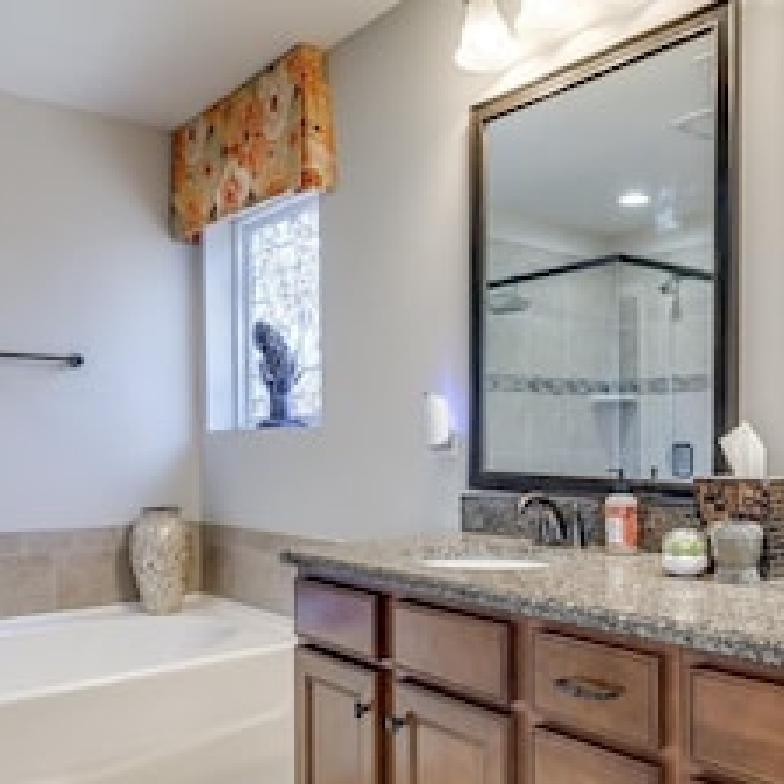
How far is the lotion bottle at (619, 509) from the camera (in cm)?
194.5
